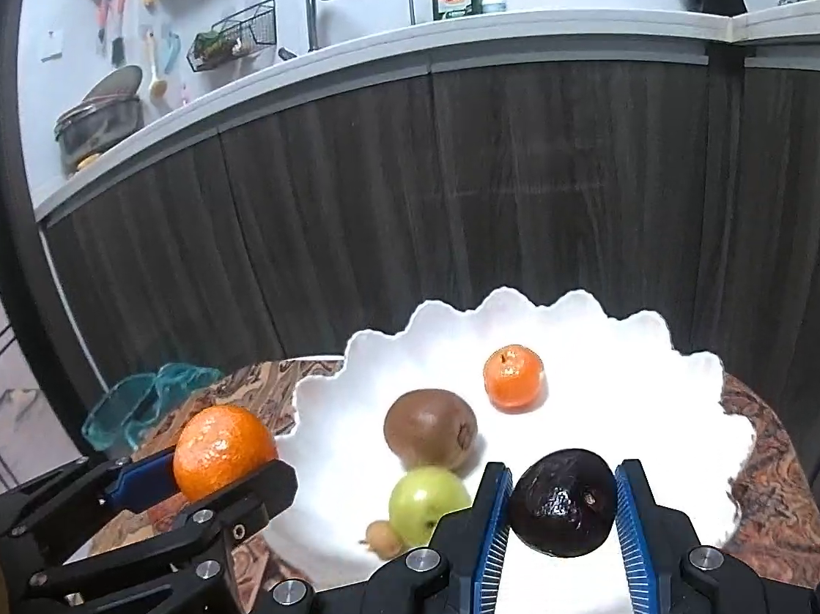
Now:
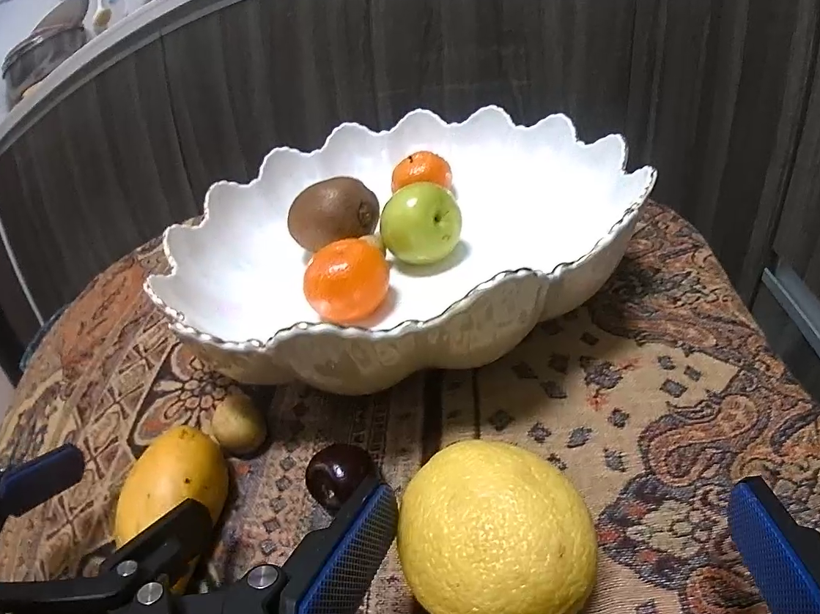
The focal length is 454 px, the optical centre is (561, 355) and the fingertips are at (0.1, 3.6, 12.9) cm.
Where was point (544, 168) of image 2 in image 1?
[637, 362]
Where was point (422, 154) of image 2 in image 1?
[514, 349]
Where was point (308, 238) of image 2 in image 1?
[407, 455]
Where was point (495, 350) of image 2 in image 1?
out of view
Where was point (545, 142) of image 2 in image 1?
[640, 340]
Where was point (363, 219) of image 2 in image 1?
[462, 441]
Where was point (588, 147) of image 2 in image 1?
[684, 357]
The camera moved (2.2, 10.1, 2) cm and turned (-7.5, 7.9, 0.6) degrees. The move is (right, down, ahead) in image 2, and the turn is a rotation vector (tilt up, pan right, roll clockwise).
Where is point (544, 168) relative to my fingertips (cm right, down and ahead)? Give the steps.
In image 1: (637, 362)
Lens distortion: too large to triangulate
Estimated depth ~ 29.8 cm
Right of the camera ~ -1.2 cm
Down from the camera ~ -13.1 cm
From the fingertips = (right, down, depth) - fingertips = (-1.2, -13.1, 29.8) - (0.1, 3.6, 12.9) = (-1.3, -16.7, 16.9) cm
Between the fingers? no
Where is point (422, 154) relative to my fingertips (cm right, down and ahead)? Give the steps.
In image 1: (514, 349)
Lens distortion: too large to triangulate
Estimated depth ~ 29.5 cm
Right of the camera ~ -10.1 cm
Down from the camera ~ -14.7 cm
From the fingertips = (right, down, depth) - fingertips = (-10.1, -14.7, 29.5) - (0.1, 3.6, 12.9) = (-10.2, -18.3, 16.6) cm
Between the fingers? no
